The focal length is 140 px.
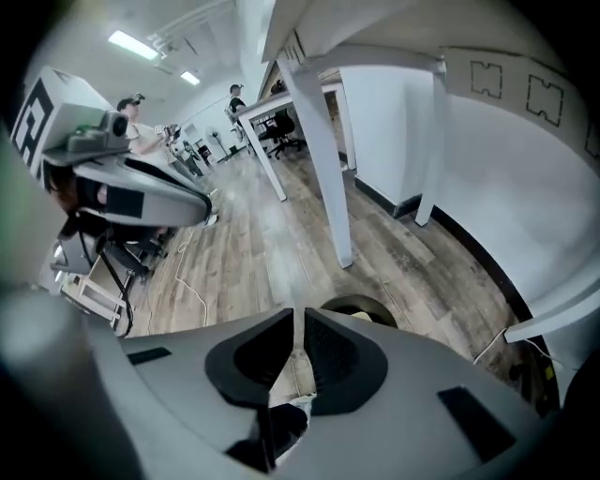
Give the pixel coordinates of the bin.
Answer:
(349, 306)

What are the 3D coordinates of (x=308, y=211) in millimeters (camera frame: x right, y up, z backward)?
(78, 195, -1017)

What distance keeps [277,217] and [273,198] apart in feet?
1.114

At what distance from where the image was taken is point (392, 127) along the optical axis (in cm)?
44.6

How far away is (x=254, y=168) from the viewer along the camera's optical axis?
227.8cm

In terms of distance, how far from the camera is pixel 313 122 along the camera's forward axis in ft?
0.777

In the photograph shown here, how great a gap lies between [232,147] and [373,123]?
5.630m

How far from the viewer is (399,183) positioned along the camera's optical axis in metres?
0.588

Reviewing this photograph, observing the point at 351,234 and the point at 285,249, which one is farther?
the point at 285,249

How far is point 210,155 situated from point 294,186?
5290 mm

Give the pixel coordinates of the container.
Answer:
(365, 317)

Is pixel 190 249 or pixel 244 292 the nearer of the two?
pixel 244 292

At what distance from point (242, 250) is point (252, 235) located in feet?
0.466

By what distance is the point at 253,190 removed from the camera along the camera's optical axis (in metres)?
1.620

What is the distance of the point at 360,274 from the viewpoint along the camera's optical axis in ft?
2.016

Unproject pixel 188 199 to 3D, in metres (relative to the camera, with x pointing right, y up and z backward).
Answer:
(-0.081, 0.029, -0.088)

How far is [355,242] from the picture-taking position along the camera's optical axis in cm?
72.8

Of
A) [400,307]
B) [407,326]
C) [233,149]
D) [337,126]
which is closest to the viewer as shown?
[407,326]

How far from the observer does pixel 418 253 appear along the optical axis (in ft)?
1.850
